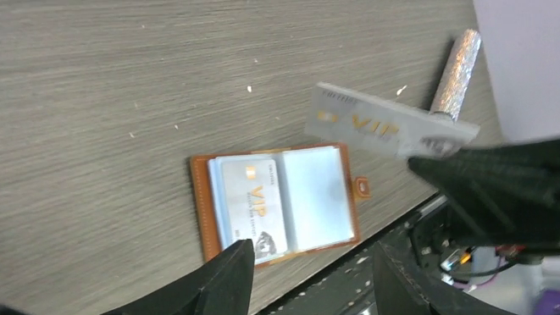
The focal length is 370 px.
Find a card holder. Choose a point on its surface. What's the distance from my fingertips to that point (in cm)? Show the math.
Where the fingertips would meet: at (310, 249), depth ~ 14.9 cm
Card holder: at (277, 196), depth ~ 33.4 cm
Forward = object depth - fingertip depth = 33.4 - 14.9 = 18.5 cm
Right of the fingertips ~ -3.4 cm
Down from the fingertips ~ -2.5 cm
Total distance = sqrt(forward**2 + right**2 + down**2) = sqrt(18.5**2 + (-3.4)**2 + (-2.5)**2) = 19.0 cm
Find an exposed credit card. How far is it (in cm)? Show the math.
Location: (252, 192)
Opposite edges: (247, 160), (261, 258)
Apparent size = sqrt((261 - 247)**2 + (258 - 160)**2) = 99 px
Actual size ~ 8.6 cm
Distance from the camera = focal length * actual size / apparent size = 370 * 8.6 / 99 = 32.1 cm
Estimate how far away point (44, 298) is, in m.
0.23
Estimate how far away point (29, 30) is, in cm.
23.1
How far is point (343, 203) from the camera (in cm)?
35.9
